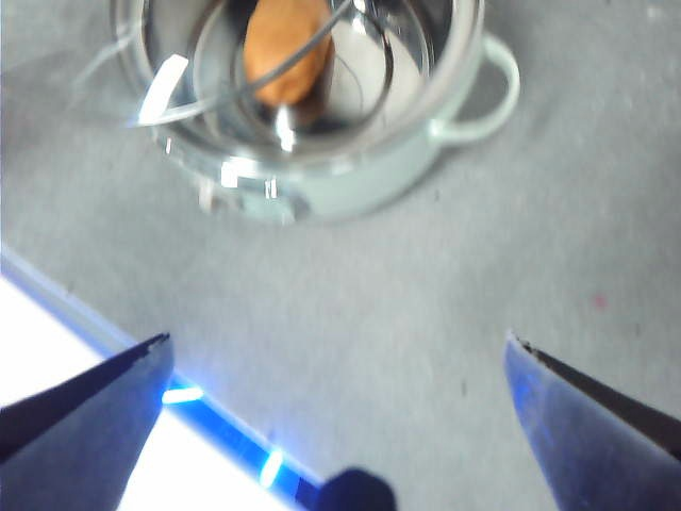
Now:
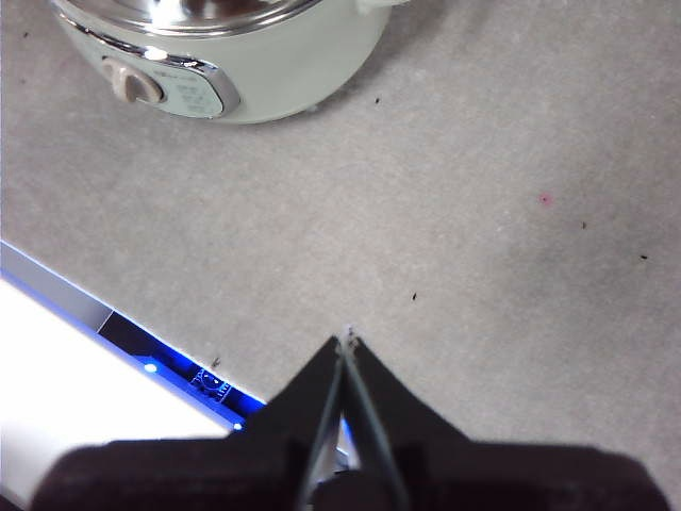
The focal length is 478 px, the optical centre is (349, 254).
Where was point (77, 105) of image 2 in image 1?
[158, 189]
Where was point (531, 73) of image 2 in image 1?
[591, 176]
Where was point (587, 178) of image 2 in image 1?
[643, 284]
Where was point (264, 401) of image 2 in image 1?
[315, 484]
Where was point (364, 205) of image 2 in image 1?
[418, 298]
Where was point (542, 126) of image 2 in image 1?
[599, 229]
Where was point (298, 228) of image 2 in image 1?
[354, 316]
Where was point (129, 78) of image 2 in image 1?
[215, 196]
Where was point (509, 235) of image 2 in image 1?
[560, 337]
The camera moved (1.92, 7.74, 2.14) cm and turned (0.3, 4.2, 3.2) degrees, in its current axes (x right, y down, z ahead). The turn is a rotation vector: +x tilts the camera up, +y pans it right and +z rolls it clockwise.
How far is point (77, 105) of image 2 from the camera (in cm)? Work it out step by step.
Same point in image 1: (158, 189)
Lens distortion: small
With the camera's turn undone = (158, 189) rotated by (-0.3, -4.2, -3.2) degrees = (113, 202)
Parallax in y = 202 - 105 = 97 px
Pixels from centre = 202 - 254 = -52 px
Depth = (focal length * move down - pixels from centre * move ahead) / parallax = (478 * 7.74 - (-52) * 2.14) / 97 = (3699.72 - (-111.28)) / 97 = 3811 / 97 = 39.3 cm
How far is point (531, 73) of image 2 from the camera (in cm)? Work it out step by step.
Same point in image 1: (591, 176)
Lens distortion: small
With the camera's turn undone = (591, 176) rotated by (-0.3, -4.2, -3.2) degrees = (544, 169)
Parallax in y = 169 - 73 = 96 px
Pixels from centre = 169 - 254 = -85 px
Depth = (focal length * move down - pixels from centre * move ahead) / parallax = (478 * 7.74 - (-85) * 2.14) / 96 = (3699.72 - (-181.9)) / 96 = 3881.62 / 96 = 40.4 cm
